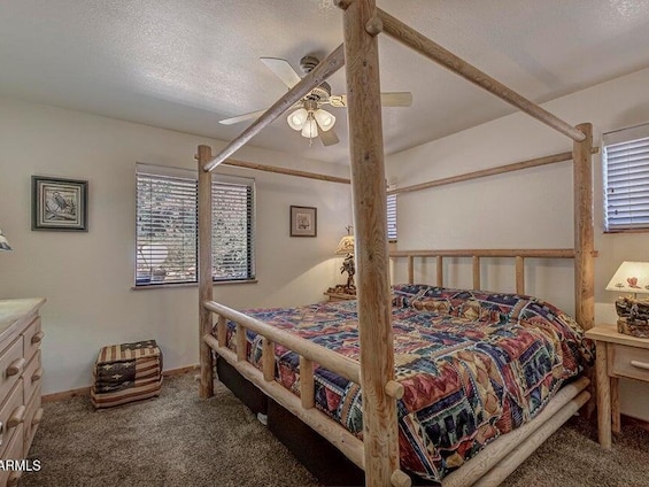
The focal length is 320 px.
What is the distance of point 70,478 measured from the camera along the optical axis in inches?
68.8

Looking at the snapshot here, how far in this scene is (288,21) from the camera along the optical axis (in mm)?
1715

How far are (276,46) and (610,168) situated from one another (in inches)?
97.2

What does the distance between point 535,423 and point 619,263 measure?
4.60 ft

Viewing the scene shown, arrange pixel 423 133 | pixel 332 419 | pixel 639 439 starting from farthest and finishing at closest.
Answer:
pixel 423 133 → pixel 639 439 → pixel 332 419

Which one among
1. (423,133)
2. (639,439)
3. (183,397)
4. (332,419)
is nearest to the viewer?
(332,419)

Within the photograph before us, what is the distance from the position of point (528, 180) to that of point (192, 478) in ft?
10.5

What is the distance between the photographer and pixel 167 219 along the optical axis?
3263mm

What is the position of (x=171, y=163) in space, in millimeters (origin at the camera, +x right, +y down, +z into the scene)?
(-1532, -802, 3272)

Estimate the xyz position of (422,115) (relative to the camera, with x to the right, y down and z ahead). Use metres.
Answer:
(0.88, -1.16, 2.92)

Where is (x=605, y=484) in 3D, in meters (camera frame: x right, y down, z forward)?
(1.44, 1.23, 1.65)

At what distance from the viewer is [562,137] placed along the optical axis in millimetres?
2560

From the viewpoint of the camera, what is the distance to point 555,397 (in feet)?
6.23

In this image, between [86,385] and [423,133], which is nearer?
[86,385]

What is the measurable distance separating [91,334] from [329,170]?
3198 millimetres

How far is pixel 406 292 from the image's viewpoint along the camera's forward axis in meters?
3.09

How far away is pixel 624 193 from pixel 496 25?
4.98 feet

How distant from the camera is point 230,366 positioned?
248 centimetres

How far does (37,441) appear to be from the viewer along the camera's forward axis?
2082 millimetres

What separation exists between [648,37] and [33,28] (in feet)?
11.2

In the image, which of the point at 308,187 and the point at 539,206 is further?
the point at 308,187

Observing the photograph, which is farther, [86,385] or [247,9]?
[86,385]

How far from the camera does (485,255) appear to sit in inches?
114
